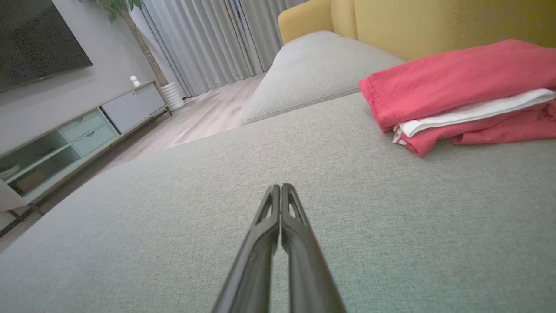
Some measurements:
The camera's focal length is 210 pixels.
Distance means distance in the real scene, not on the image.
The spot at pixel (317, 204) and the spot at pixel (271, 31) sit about 12 feet from each other.
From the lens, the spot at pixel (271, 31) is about 10 feet away.
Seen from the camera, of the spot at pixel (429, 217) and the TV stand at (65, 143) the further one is the TV stand at (65, 143).
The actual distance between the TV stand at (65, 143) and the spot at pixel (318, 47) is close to 7 feet.
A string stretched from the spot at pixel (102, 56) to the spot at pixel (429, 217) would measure 11 feet.
